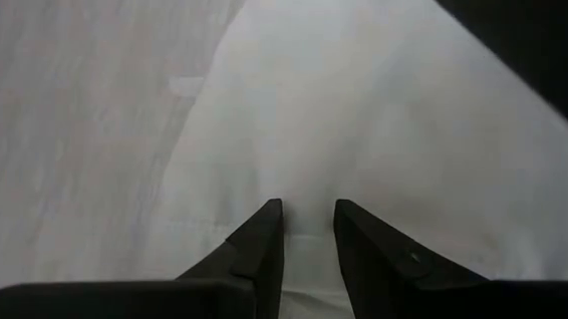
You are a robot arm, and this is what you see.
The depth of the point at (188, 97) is 118 millimetres.
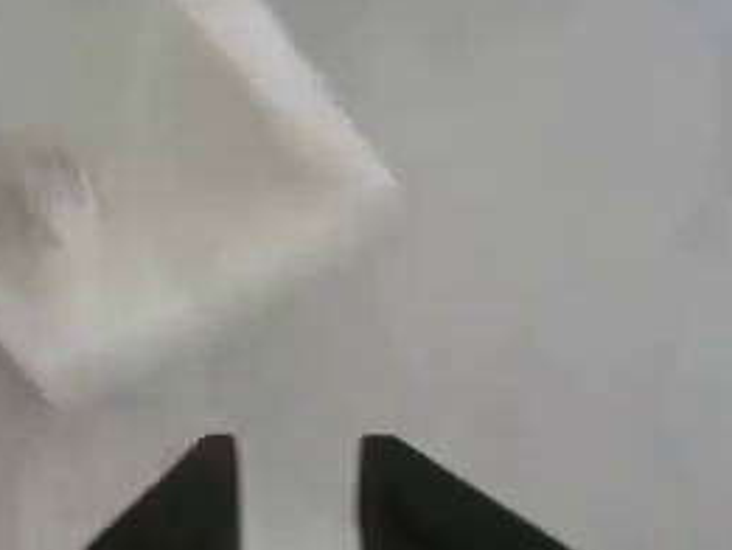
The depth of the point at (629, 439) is 292 millimetres.
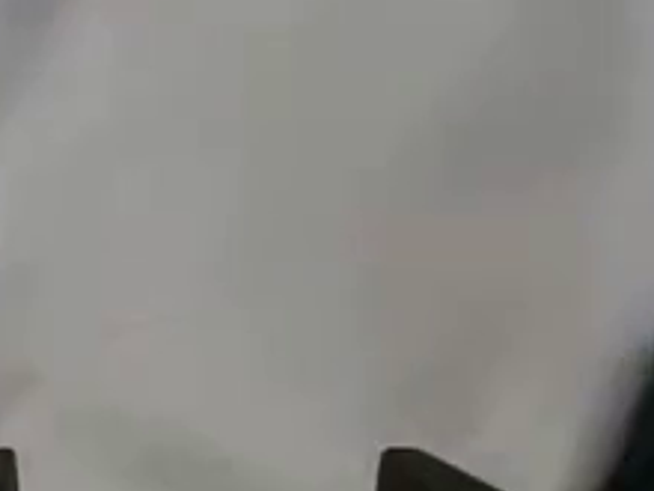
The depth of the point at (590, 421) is 224 millimetres.
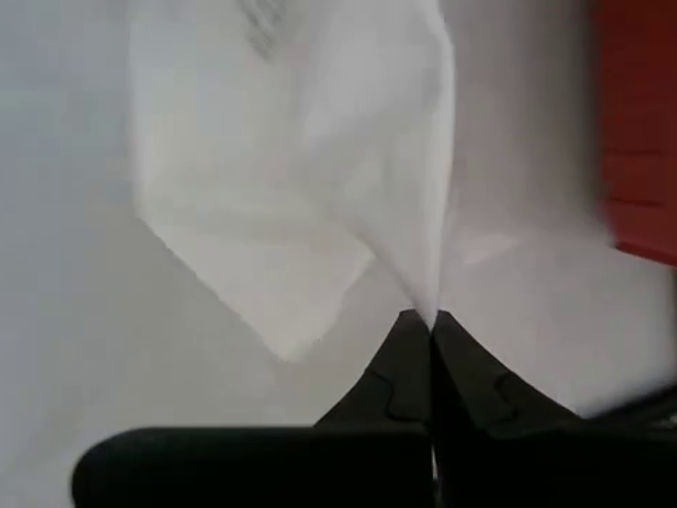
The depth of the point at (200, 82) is 285 millimetres.
